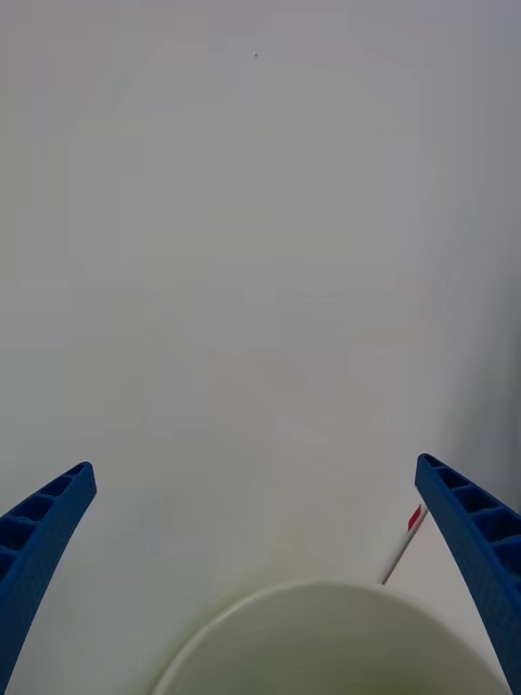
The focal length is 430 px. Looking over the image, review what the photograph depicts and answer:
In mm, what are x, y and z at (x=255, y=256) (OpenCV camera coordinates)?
(-2, -56, 256)

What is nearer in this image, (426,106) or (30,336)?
(30,336)

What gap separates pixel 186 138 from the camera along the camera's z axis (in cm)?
20.8

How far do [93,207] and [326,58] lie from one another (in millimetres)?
186

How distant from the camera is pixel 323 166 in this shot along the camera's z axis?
0.284 meters

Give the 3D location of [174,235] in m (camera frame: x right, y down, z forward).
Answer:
(-0.042, -0.057, 0.214)

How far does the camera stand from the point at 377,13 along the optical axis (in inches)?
11.61

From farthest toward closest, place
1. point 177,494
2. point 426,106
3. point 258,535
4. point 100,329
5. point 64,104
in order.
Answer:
point 426,106 > point 258,535 > point 177,494 > point 100,329 > point 64,104

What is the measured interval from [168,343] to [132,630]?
0.531 ft

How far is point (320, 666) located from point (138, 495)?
7.47 inches

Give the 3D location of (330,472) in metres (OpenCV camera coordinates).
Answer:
(0.059, 0.102, 0.353)

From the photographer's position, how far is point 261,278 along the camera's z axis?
0.859ft

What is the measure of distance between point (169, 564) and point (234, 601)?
0.071 m

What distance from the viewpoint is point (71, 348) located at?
0.616 feet

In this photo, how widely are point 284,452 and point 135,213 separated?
0.194m

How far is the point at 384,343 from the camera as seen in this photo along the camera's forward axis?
378mm

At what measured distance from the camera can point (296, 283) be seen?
28.7 cm

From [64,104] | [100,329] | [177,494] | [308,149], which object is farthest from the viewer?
[308,149]

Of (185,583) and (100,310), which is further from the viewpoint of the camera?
(185,583)

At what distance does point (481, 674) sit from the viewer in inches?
9.22

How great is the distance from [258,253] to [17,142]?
0.442ft

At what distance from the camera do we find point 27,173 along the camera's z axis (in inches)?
6.40
